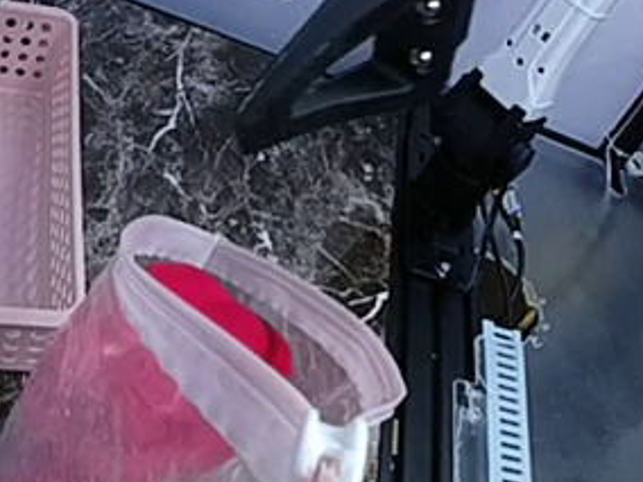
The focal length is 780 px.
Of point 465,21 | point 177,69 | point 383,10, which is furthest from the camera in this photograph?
point 177,69

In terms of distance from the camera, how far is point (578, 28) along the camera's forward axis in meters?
0.560

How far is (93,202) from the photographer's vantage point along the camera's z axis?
578mm

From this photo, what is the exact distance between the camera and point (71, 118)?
20.09 inches

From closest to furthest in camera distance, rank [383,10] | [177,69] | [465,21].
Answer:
[383,10]
[465,21]
[177,69]

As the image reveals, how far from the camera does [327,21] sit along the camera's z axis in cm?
19.5

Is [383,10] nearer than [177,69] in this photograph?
Yes

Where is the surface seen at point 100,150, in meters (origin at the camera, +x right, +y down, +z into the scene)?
(-0.181, -0.072, 0.616)

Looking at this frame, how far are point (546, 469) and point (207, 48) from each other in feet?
1.669

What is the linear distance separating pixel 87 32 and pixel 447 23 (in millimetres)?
572

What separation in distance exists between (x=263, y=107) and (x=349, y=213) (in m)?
0.491

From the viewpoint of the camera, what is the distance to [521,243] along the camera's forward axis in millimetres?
714

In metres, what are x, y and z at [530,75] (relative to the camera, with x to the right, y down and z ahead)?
(0.167, -0.128, 0.590)

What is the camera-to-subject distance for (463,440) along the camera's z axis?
56.6cm

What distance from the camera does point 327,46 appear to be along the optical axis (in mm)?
194

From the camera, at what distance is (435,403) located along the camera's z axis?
0.579 metres

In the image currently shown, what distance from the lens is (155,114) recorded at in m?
0.668

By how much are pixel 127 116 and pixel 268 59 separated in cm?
19.6

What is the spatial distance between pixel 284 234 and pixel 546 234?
0.975 ft

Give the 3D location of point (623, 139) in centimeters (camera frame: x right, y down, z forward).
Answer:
(37.2, -11.8, 90.1)

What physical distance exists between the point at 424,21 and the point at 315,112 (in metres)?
0.041

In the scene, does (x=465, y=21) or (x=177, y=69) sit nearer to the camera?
(x=465, y=21)
